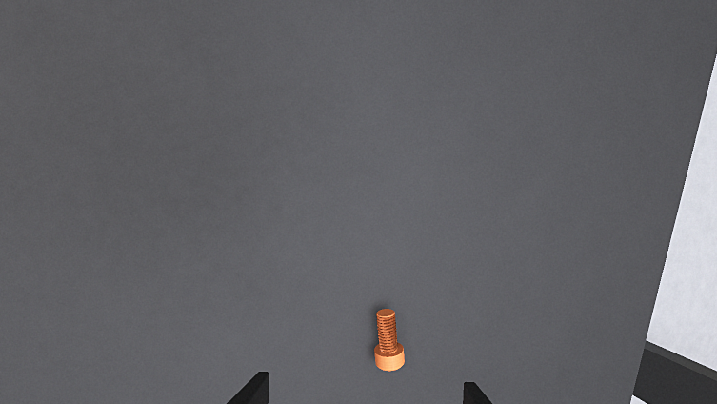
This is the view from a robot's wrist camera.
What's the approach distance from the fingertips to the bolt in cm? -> 22.3 cm.
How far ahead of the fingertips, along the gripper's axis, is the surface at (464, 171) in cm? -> 24.7 cm.
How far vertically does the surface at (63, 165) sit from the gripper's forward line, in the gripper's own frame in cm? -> Up: 12.0 cm.
